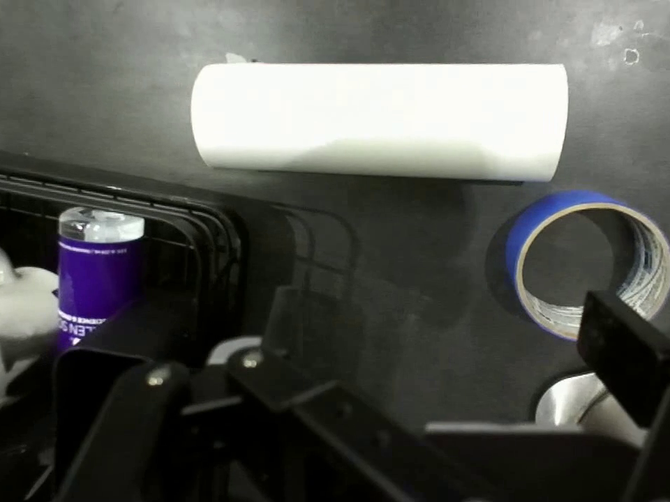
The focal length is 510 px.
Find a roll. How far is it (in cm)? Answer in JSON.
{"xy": [429, 120], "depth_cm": 27.4}
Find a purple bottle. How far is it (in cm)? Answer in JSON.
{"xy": [100, 234], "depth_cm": 30.5}
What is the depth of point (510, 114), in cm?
26.6
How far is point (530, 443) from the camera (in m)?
0.091
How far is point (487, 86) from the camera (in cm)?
27.0
